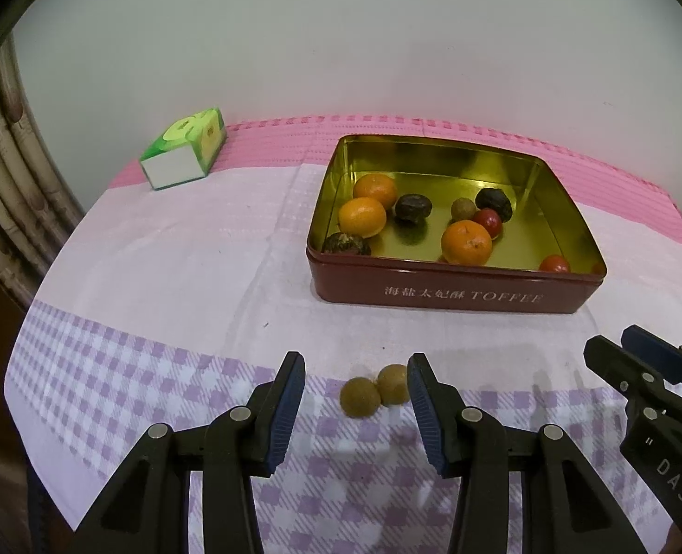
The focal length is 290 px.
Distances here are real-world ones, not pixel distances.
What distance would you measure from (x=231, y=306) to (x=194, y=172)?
24.1 cm

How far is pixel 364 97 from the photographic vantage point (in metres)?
0.391

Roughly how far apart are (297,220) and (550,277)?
0.226 meters

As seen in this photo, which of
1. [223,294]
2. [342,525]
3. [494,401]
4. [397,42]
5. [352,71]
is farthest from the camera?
[352,71]

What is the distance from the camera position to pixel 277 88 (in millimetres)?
395

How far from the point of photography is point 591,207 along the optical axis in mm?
268

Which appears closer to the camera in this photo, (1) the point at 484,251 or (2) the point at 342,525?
(2) the point at 342,525

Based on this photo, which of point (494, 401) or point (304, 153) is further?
point (304, 153)

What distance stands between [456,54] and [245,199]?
36.6 centimetres

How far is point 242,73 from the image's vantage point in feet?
1.229

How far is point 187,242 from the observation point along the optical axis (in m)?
0.273

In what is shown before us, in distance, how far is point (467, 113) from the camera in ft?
1.217

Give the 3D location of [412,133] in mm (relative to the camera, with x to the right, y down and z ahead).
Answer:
(102, -213, 374)

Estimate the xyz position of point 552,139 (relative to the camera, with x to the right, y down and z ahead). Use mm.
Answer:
(362, -243, 350)

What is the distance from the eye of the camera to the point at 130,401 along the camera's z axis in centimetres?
17.1

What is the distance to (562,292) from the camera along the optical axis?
167mm

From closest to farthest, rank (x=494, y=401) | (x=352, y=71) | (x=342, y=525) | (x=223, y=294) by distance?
(x=342, y=525), (x=494, y=401), (x=223, y=294), (x=352, y=71)

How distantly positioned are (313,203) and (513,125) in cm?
36.5

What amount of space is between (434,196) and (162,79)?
55.3 centimetres

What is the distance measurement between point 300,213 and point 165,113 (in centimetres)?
45.5

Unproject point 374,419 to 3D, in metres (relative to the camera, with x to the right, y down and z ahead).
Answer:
(0.020, 0.088, 0.161)

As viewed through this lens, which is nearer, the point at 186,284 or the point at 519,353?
the point at 519,353

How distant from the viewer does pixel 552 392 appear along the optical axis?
152 millimetres
